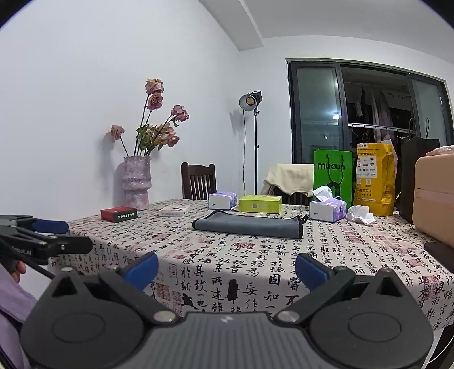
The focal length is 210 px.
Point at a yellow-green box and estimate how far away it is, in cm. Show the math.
Location: (249, 203)
Edge pixels: (239, 203), (281, 204)
Size in the image = sqrt((281 - 239)^2 + (204 - 203)^2) = 42 px
Actual size: about 17.1 cm
Distance from the camera = focal length * actual size / size in the image = 210 * 17.1 / 42 = 85.5 cm
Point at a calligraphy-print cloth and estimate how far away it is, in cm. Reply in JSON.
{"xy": [207, 272], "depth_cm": 34.7}
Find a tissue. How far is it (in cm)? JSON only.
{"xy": [358, 213], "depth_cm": 63.8}
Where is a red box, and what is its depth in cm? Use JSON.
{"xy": [117, 214], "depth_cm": 64.6}
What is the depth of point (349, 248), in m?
0.406
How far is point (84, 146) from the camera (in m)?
0.686
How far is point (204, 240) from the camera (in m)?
0.483
